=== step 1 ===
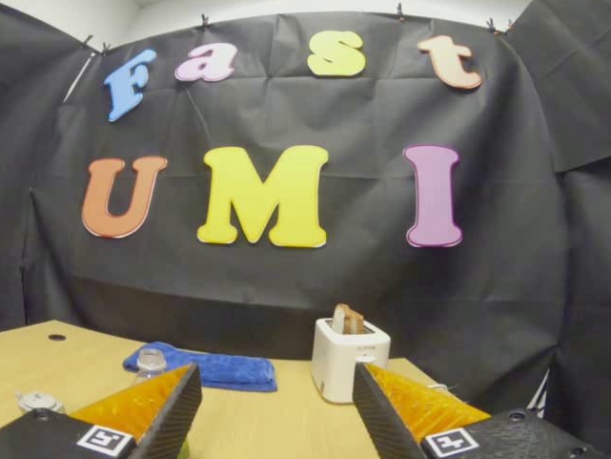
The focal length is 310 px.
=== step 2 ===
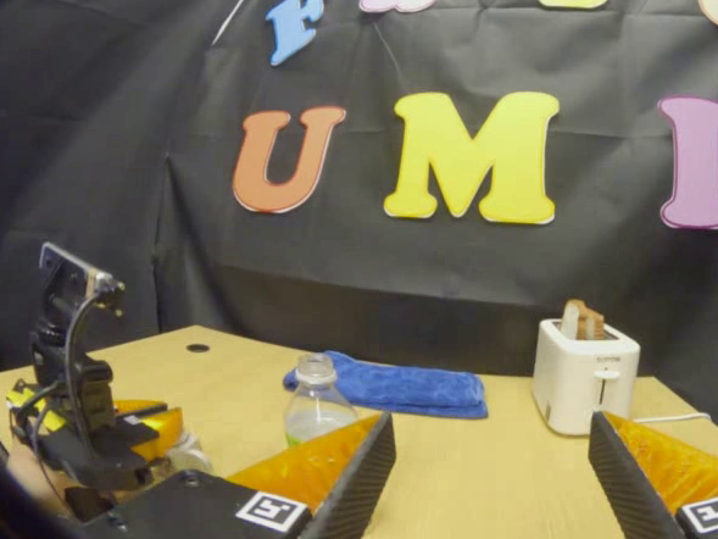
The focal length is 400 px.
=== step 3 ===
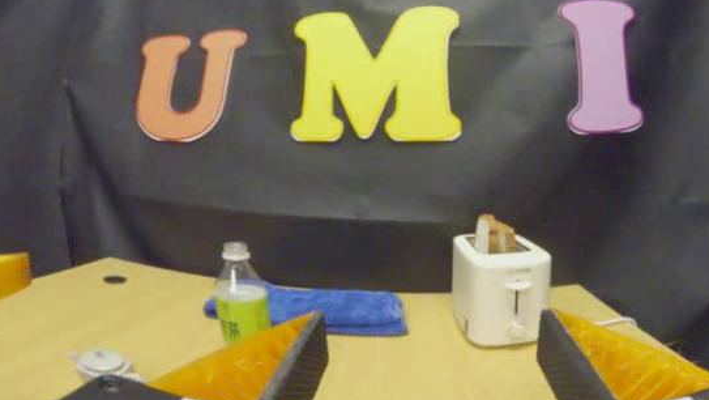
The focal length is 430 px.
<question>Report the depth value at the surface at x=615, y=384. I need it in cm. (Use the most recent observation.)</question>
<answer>About 8.7 centimetres</answer>
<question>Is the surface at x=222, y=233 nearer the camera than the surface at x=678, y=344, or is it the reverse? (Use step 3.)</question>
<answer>The surface at x=678, y=344</answer>
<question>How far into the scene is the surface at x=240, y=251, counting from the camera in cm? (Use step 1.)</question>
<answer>About 81.5 centimetres</answer>
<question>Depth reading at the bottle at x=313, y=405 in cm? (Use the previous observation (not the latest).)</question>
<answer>About 29.7 centimetres</answer>
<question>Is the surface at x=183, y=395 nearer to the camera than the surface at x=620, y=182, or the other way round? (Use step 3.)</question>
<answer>The surface at x=183, y=395</answer>
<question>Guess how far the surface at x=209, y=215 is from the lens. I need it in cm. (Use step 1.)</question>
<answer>About 85.0 centimetres</answer>
